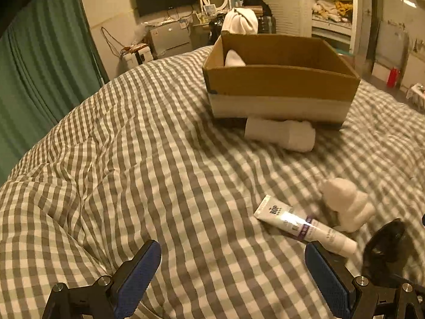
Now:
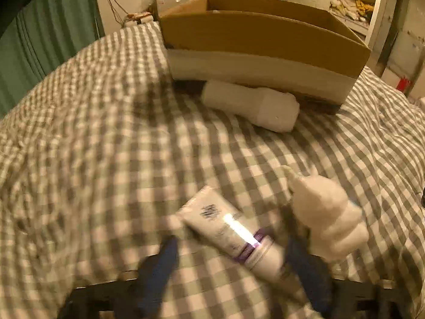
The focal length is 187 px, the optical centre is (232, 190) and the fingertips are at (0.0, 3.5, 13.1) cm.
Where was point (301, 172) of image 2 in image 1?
[324, 178]
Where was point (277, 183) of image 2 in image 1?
[311, 187]
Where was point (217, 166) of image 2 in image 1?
[270, 181]
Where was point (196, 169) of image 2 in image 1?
[257, 185]
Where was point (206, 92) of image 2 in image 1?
[246, 127]
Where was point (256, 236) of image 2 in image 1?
[307, 220]
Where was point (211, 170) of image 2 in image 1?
[267, 185]
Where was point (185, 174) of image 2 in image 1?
[253, 188]
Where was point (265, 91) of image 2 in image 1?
[290, 123]
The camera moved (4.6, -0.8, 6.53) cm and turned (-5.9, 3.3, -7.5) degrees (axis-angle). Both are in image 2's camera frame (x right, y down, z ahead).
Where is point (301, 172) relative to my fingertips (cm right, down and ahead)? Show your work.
Same point in image 1: (324, 178)
Lens distortion: too large to triangulate
Estimated depth ≈ 15.3 cm
Right of the camera ≈ 5.9 cm
Down from the camera ≈ -1.5 cm
From the fingertips = (right, down, depth) - fingertips = (5.9, -1.5, 15.3) - (0.0, 3.5, 13.1) = (5.9, -5.0, 2.2) cm
Would closing now pinch that exact spot? no
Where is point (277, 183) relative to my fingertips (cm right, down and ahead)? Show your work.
Same point in image 1: (311, 187)
Lens distortion: too large to triangulate
Estimated depth ≈ 14.3 cm
Right of the camera = (x - centre x) · depth / focal length = (277 - 232) · 14.3 / 187 = 3.4 cm
Down from the camera = (y - centre y) · depth / focal length = (183 - 190) · 14.3 / 187 = -0.5 cm
From the fingertips = (right, down, depth) - fingertips = (3.4, -0.5, 14.3) - (0.0, 3.5, 13.1) = (3.4, -4.0, 1.2) cm
Would closing now pinch that exact spot? no
